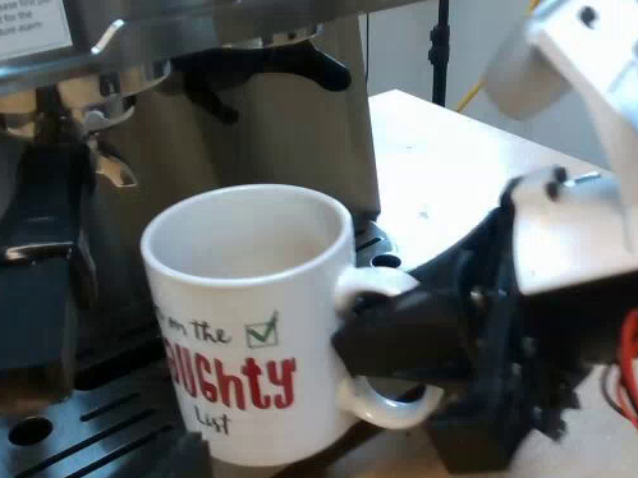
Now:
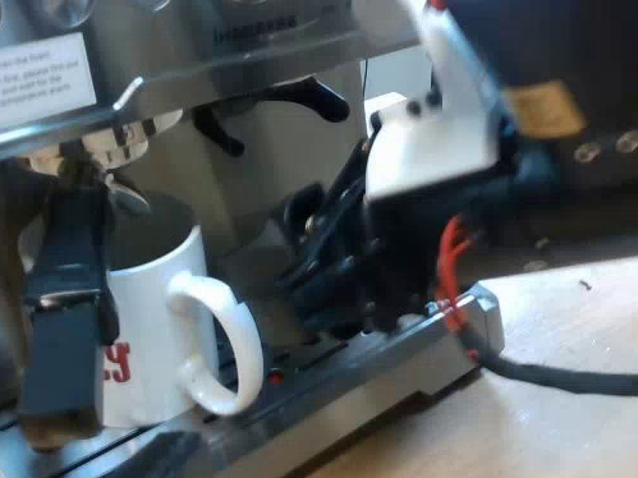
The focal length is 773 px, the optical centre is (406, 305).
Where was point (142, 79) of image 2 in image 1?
[123, 22]
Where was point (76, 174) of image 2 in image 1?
[53, 133]
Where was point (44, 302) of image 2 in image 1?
[9, 255]
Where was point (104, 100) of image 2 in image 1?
[80, 42]
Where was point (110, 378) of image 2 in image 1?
hidden
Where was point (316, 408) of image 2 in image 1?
hidden
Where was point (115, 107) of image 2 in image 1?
[94, 52]
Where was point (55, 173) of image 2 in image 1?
[31, 134]
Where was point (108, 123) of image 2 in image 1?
[87, 69]
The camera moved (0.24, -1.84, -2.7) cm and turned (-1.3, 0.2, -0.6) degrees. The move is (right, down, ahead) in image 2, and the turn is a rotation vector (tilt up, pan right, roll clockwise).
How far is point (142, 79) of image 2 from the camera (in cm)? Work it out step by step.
Match in image 1: (123, 22)
Lens distortion: small
With the camera's turn undone = (123, 22) rotated by (1.3, -0.2, 0.6) degrees = (121, -1)
Shift in y = -1 - 79 = -80 px
Pixels from centre = -1 - 305 = -306 px
Depth = (focal length · move down - pixels from centre · move ahead) / shift = (773 · (-1.84) - (-306) · (-2.7)) / (-80) = (-1422.32 - 826.2) / (-80) = -2248.52 / (-80) = 28.1 cm
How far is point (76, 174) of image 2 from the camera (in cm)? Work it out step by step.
Match in image 1: (53, 133)
Lens distortion: small
With the camera's turn undone = (53, 133) rotated by (1.3, -0.2, 0.6) degrees = (50, 110)
Shift in y = 110 - 174 = -64 px
Pixels from centre = 110 - 305 = -195 px
Depth = (focal length · move down - pixels from centre · move ahead) / shift = (773 · (-1.84) - (-195) · (-2.7)) / (-64) = (-1422.32 - 526.5) / (-64) = -1948.82 / (-64) = 30.5 cm
